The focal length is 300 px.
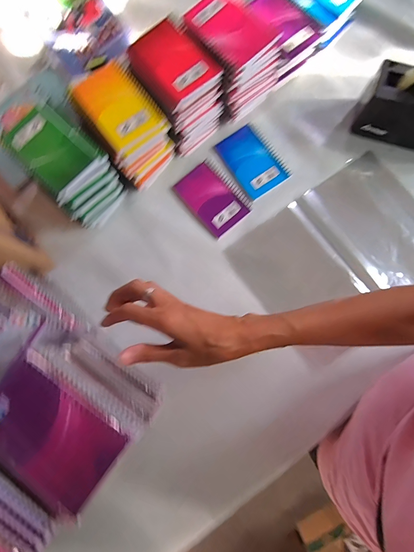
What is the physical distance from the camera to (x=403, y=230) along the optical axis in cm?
52.8

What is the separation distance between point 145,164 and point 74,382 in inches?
14.26

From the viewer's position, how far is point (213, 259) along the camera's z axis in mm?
523

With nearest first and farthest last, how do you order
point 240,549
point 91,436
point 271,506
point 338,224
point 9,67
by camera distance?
point 91,436 → point 338,224 → point 9,67 → point 240,549 → point 271,506

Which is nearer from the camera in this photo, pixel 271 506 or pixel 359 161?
pixel 359 161

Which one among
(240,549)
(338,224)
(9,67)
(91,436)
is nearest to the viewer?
(91,436)

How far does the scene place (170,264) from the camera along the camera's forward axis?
0.526m

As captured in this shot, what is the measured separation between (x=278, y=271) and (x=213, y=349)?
28.4cm

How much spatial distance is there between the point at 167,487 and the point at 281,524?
1.029m

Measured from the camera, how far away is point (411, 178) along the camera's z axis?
537 millimetres

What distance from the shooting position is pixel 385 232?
0.529 m

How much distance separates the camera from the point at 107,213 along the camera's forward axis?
541 millimetres

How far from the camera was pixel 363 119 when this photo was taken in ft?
1.722

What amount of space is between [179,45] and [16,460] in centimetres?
57.3

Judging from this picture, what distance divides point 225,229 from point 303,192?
0.159 meters

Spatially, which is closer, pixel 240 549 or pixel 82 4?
pixel 82 4

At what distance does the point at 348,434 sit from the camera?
0.422 metres

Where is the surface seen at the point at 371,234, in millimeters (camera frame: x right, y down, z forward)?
(291, -73, 528)

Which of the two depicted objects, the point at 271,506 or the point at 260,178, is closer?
the point at 260,178

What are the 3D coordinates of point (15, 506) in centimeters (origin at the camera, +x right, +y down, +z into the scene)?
(-15.8, 19.0, 24.6)

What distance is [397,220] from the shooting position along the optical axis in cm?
53.2

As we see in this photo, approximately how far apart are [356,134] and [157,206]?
0.390 metres

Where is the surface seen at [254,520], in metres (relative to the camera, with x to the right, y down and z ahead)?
(0.187, 0.955, 1.169)
